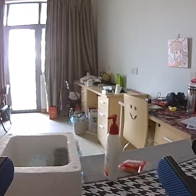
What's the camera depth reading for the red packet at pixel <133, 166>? ~0.52 m
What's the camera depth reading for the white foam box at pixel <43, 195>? ~0.26 m
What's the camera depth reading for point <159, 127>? ~1.13 m
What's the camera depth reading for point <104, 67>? ~3.56 m
